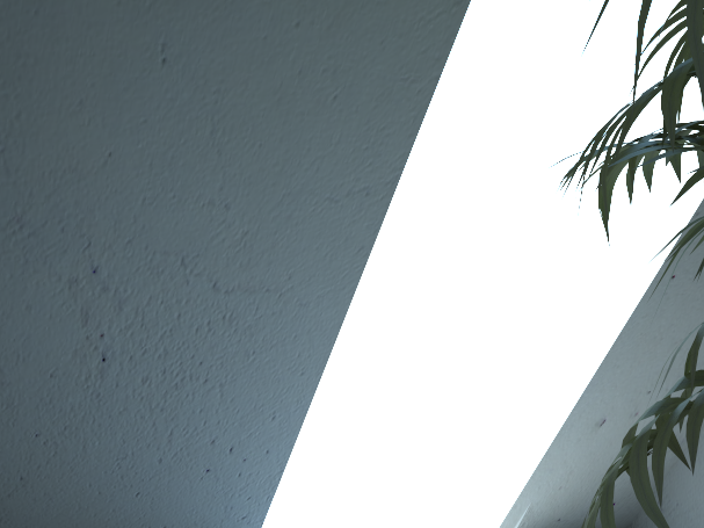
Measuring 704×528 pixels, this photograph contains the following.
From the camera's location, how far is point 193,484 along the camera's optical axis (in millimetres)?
2124

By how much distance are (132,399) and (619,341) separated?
3.48 feet

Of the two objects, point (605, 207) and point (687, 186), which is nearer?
point (605, 207)

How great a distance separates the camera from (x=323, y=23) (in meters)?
1.52

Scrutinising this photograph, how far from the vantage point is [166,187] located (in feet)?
5.30

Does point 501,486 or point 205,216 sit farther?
point 501,486

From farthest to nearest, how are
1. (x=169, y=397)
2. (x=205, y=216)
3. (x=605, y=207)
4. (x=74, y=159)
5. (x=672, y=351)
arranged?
(x=672, y=351) > (x=169, y=397) > (x=205, y=216) > (x=74, y=159) > (x=605, y=207)

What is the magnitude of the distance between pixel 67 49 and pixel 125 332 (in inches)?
22.1

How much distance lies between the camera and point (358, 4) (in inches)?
59.7

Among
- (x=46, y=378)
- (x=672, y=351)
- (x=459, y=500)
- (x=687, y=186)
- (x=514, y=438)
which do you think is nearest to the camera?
(x=687, y=186)

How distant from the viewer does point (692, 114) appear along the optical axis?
2078mm

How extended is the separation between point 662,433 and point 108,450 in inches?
58.0

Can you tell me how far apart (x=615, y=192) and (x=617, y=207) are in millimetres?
35

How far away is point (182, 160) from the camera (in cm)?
159

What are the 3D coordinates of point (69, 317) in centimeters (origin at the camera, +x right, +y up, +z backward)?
(-48, -9, -172)

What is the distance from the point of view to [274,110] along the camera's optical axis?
1.59 m

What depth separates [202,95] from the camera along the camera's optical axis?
5.02 feet

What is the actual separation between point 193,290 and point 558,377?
1026 millimetres

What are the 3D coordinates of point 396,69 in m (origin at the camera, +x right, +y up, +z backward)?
(0.07, 0.30, -1.61)

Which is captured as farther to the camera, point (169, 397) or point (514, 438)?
point (514, 438)

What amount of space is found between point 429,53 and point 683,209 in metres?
0.75

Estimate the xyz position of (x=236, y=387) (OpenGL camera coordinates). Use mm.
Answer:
(-224, -237, -1971)

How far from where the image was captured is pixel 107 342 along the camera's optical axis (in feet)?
5.87
